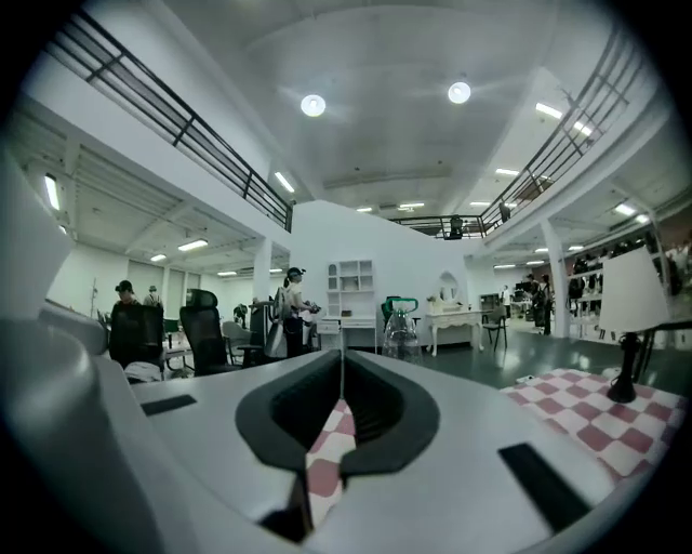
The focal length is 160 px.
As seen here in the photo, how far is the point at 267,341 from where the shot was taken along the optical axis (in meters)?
2.129

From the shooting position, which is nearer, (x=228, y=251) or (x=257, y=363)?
(x=257, y=363)

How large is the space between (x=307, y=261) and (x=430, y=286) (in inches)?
107.03

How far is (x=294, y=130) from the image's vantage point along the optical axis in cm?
362.8

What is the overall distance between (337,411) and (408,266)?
318.6cm

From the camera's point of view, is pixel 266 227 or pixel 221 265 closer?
pixel 266 227

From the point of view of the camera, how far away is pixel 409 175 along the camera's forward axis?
5717 millimetres

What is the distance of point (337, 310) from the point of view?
3.276 m

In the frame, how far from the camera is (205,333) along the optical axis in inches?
41.37

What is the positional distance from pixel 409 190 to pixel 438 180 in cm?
135.9

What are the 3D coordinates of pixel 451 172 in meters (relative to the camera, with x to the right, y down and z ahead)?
(4.331, -3.940, 5.194)

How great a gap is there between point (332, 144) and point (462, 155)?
171.93 inches

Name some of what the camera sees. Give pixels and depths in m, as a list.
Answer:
- bottle (402, 334): 0.308 m

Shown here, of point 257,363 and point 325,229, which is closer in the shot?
point 257,363

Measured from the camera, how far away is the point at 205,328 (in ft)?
3.520

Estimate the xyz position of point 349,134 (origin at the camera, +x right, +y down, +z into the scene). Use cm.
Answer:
(22.8, -408.1, 403.0)

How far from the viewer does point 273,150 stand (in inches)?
141.48

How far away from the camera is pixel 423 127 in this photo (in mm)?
3580
